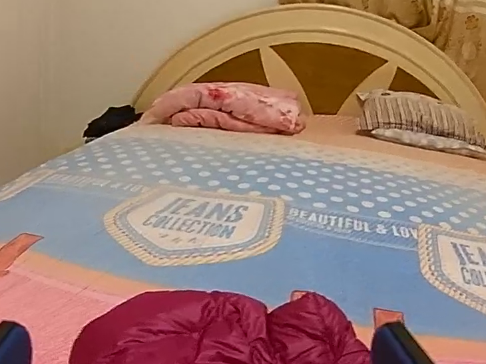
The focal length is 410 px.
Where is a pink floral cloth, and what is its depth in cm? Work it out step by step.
Location: (207, 106)
Edges: (156, 100), (302, 112)
Apparent size = √((302 - 156)² + (112 - 100)²) = 146 px
Actual size ≈ 55.4 cm
Depth = focal length × actual size / apparent size = 410 × 55.4 / 146 = 155.6 cm
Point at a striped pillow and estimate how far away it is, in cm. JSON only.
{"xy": [410, 112], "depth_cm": 150.7}
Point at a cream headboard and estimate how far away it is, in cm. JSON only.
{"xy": [329, 54], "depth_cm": 175.8}
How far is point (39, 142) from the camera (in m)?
2.158
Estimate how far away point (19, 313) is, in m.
0.461
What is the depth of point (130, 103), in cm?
217.1
